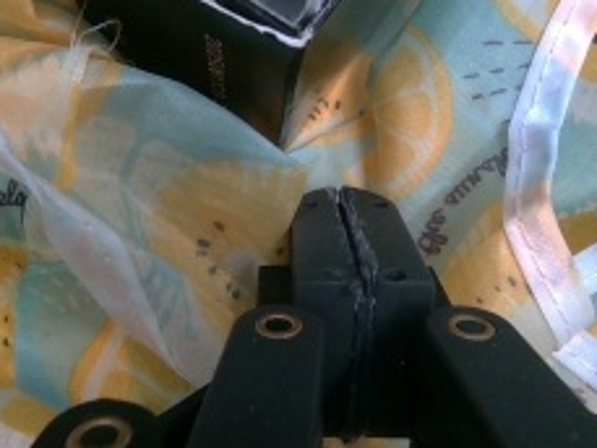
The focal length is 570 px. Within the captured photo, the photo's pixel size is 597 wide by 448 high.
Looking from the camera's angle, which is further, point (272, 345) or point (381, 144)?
point (381, 144)

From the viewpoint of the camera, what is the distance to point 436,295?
0.082m

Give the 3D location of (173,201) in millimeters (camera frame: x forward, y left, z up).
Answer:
(94, 21, 4)

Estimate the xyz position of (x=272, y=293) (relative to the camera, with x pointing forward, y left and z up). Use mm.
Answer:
(85, 4, -10)

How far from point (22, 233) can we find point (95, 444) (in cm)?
4.2

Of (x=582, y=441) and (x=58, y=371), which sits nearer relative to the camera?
(x=582, y=441)

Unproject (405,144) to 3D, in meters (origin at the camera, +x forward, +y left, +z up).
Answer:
(0.088, -0.017, 0.012)

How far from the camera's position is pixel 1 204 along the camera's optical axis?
8.4 cm

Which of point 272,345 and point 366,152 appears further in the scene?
point 366,152

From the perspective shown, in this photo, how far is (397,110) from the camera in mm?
88

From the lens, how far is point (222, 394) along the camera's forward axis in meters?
0.059

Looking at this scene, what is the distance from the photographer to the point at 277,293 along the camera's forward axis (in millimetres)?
85

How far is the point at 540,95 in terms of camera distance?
0.264 ft

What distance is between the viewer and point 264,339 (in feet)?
0.222

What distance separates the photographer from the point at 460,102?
0.083 meters

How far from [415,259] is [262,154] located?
0.095 feet

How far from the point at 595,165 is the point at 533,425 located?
0.047 meters

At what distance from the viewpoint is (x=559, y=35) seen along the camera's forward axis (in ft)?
0.257

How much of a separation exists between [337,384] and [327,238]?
0.068ft
